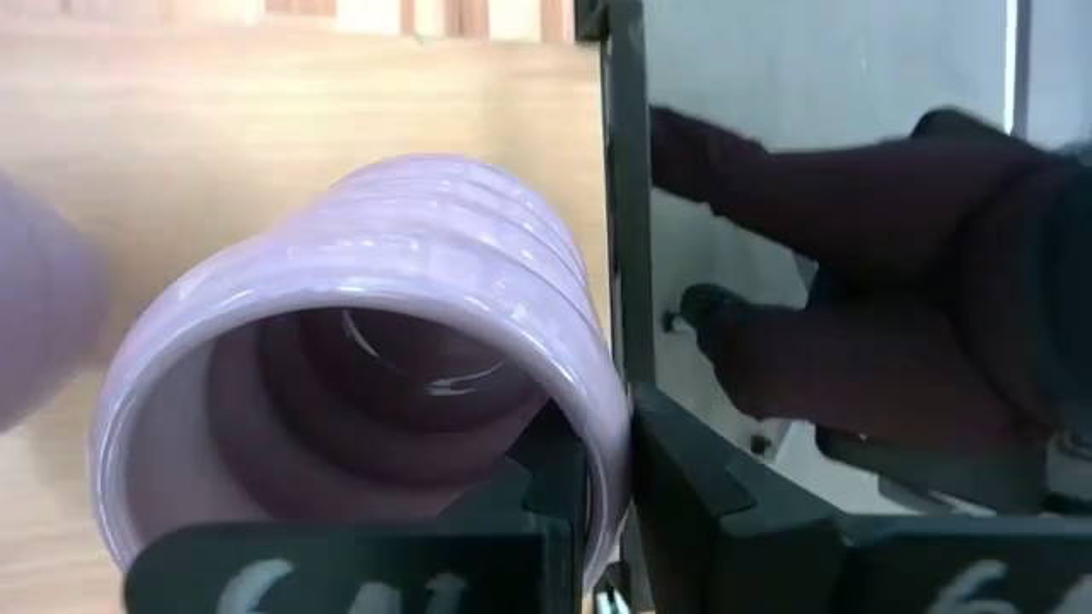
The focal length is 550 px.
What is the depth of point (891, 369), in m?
0.740
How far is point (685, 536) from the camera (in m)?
0.073
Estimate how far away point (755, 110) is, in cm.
129.7
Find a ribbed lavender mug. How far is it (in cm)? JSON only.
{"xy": [338, 369], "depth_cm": 14.0}
